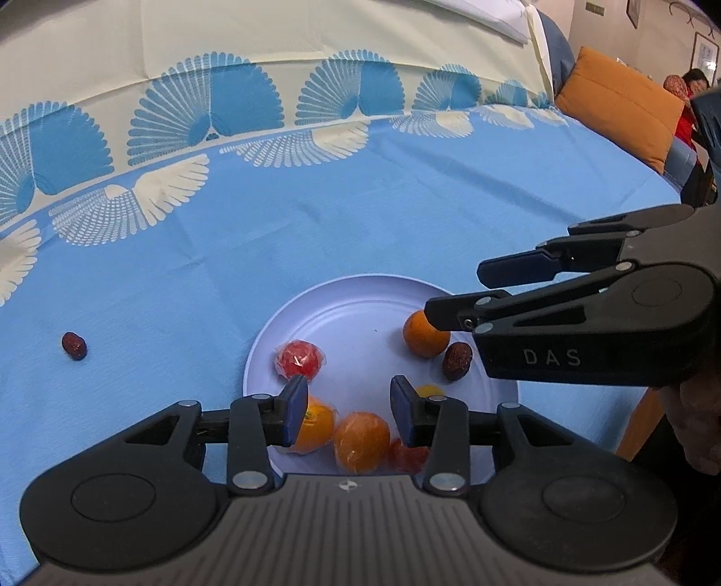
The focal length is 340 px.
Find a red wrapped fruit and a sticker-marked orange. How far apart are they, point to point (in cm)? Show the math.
Red wrapped fruit: pixel (299, 359), depth ≈ 23.2 cm
Sticker-marked orange: pixel (315, 426), depth ≈ 19.4 cm
Difference in the image plane ≈ 3.9 cm
Depth difference = 23.2 - 19.4 = 3.8 cm
Distance = √(difference in the image plane² + depth difference²) = √(3.9² + 3.8²) = 5.4 cm
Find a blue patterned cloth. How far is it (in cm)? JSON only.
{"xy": [315, 217], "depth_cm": 39.4}
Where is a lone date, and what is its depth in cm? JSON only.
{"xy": [74, 346], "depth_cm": 23.4}
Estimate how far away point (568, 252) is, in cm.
15.4
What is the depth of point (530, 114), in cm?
85.0
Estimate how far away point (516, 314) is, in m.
0.121
